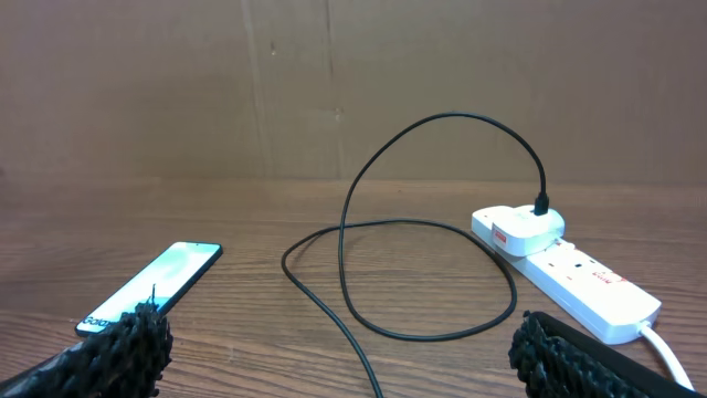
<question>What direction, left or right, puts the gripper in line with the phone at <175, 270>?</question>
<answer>left</answer>
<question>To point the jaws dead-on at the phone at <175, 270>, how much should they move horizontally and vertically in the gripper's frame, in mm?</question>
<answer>210 to the left and 184 down</answer>
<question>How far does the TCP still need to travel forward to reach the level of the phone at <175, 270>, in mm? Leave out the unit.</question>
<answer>277</answer>
